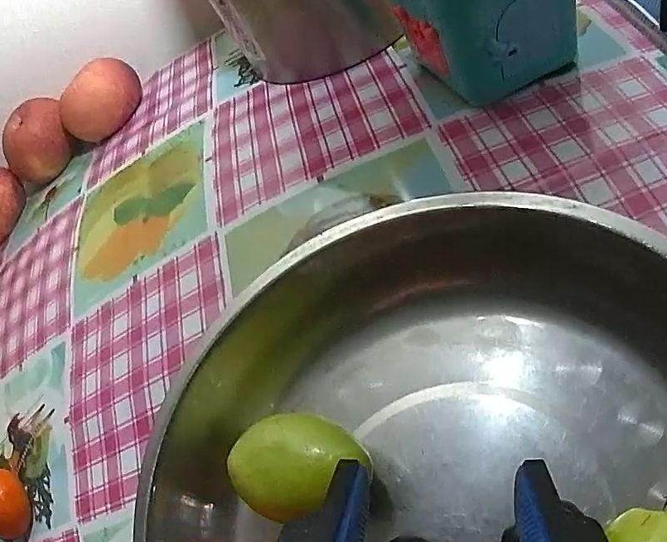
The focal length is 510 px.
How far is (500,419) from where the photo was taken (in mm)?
161

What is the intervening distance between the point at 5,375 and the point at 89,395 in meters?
0.12

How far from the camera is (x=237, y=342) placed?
19.1cm

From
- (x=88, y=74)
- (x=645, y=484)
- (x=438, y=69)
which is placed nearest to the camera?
(x=645, y=484)

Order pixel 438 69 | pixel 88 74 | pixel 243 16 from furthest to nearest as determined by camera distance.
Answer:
1. pixel 88 74
2. pixel 243 16
3. pixel 438 69

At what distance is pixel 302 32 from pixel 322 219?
128 mm

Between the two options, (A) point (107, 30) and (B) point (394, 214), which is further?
(A) point (107, 30)

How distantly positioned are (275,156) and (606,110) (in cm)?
17.4

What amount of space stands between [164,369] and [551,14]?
0.811ft

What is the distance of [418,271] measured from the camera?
18.7cm

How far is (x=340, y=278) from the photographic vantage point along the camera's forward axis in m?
0.19

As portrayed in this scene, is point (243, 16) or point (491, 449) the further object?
point (243, 16)

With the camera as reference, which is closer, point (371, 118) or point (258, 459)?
point (258, 459)

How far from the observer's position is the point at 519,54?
211mm

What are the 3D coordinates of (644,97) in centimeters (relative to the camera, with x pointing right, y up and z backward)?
(14.4, 9.0, -20.3)

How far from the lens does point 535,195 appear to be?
6.34 inches

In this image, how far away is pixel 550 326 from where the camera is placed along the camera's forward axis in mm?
167

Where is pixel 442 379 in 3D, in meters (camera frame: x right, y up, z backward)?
(0.039, -0.039, -0.177)

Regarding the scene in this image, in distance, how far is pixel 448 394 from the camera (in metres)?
0.17

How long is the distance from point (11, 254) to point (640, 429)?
47.8cm

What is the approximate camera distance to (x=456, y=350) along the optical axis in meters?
0.18

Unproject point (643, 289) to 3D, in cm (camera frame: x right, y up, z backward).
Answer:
(9.8, -0.4, -14.1)

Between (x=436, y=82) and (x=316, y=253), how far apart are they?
135 mm
